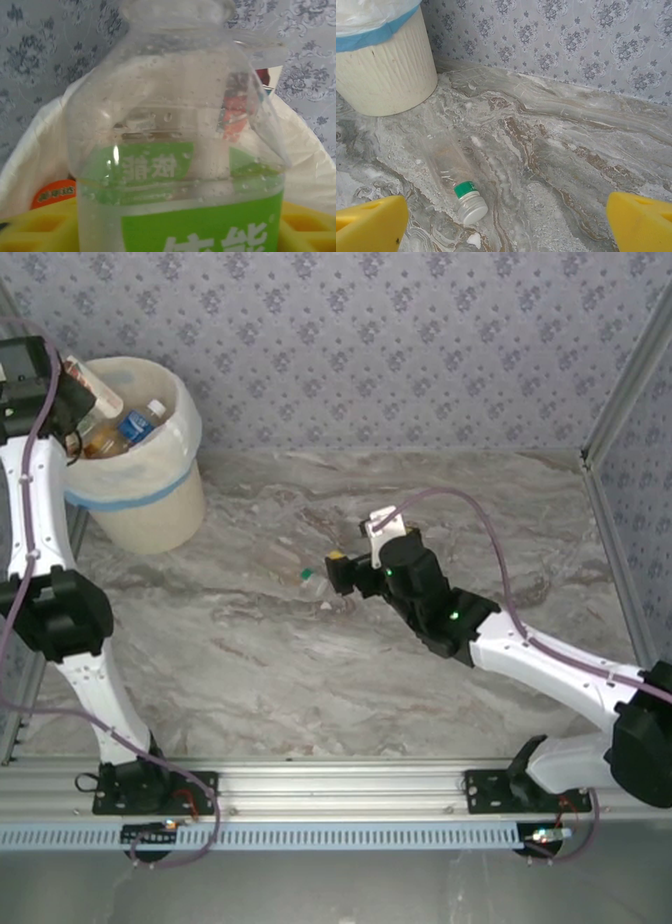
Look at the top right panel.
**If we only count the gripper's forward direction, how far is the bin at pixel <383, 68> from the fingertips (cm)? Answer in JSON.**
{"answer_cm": 32.6}

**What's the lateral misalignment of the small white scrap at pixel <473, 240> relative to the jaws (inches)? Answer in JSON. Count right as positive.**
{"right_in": -1.8}

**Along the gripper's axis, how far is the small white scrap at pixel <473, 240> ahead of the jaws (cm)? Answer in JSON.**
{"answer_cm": 12.4}

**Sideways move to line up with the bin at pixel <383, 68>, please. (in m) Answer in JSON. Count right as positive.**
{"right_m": -0.229}

